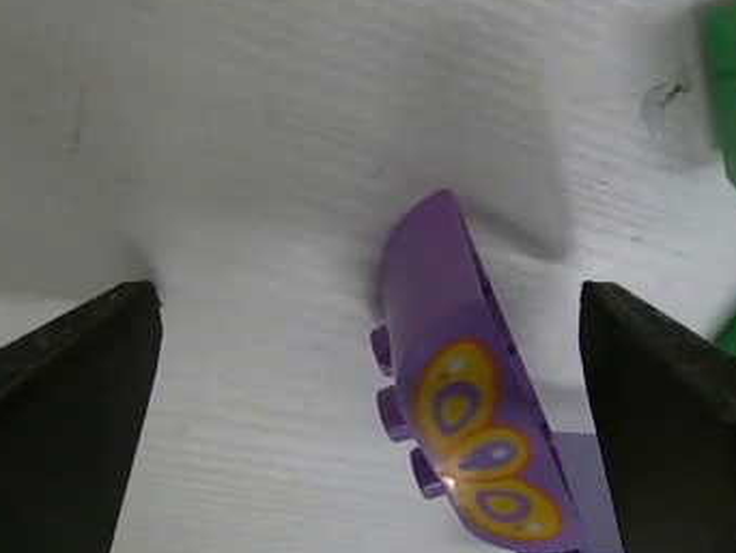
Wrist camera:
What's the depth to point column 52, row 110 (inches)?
About 5.2 in from the camera.
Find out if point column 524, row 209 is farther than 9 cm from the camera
Yes
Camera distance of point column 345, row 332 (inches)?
6.4 in or so.
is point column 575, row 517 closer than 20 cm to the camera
Yes
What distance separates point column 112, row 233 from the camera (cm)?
Roughly 14.7 cm from the viewpoint.
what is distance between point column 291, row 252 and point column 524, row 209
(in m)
Looks like 0.042 m.
